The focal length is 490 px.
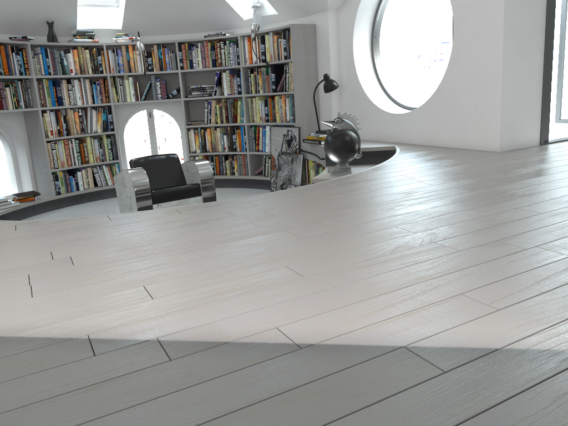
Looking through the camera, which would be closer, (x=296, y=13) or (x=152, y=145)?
(x=296, y=13)

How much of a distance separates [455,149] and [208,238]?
9.77 feet

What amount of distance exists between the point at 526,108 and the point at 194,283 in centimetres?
359

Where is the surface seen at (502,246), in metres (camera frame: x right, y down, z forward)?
(0.80, 0.18, 1.81)

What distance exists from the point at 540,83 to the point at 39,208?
563cm

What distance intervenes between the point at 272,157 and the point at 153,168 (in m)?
1.75

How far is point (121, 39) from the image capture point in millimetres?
6551

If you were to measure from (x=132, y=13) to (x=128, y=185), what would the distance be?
2.95 metres

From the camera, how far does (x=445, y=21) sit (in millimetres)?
31246

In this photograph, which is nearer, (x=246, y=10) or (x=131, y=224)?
(x=131, y=224)

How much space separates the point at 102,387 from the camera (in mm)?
1077

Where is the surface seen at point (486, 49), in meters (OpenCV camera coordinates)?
(1.66, -1.22, 4.03)

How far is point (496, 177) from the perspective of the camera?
10.0 ft

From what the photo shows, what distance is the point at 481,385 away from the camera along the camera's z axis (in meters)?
1.00

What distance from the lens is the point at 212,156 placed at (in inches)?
275

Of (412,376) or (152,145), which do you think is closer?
(412,376)

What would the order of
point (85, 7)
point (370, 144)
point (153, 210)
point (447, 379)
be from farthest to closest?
point (85, 7), point (370, 144), point (153, 210), point (447, 379)

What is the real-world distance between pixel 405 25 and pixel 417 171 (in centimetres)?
3126

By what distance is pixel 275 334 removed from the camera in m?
1.26

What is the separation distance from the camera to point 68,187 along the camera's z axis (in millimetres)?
6389

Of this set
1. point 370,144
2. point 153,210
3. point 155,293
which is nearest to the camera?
point 155,293

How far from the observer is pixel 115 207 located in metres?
6.19

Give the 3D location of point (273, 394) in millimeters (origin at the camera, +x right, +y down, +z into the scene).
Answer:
(-22, 404, 1015)
